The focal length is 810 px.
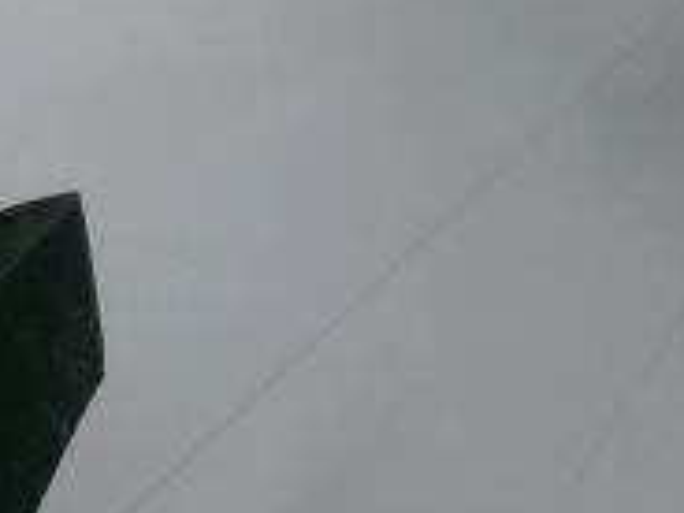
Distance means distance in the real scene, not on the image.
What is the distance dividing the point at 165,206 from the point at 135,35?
13.5 centimetres

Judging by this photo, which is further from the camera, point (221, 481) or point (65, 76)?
point (65, 76)

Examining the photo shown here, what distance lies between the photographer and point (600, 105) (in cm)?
38.3

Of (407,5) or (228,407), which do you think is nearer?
(228,407)

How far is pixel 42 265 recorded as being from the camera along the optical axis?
8.8cm

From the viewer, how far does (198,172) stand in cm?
32.5

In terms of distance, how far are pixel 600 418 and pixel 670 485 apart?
0.093 feet

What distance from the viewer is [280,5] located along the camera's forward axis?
0.44 metres

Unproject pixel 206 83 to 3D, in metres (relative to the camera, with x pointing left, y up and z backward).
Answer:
(0.062, 0.078, -0.376)

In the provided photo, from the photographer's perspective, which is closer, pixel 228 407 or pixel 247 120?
pixel 228 407

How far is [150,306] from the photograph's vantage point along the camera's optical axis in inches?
10.61

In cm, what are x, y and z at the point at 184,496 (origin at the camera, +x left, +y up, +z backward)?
(4.3, -6.6, -21.7)

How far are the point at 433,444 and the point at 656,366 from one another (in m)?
0.08

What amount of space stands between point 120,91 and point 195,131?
47 mm

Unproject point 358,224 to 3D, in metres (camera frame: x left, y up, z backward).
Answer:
(-0.007, 0.011, -0.307)

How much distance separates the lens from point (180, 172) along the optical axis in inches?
12.78

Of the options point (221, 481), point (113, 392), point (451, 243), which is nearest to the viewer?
point (221, 481)

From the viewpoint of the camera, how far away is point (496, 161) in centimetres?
34.4

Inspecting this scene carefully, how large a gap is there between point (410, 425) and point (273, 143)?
0.15 metres

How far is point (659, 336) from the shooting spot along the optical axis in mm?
272

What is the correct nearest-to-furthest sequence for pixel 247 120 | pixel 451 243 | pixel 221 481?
pixel 221 481 < pixel 451 243 < pixel 247 120

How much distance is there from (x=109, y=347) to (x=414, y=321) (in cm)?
9.9

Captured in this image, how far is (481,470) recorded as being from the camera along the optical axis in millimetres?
228
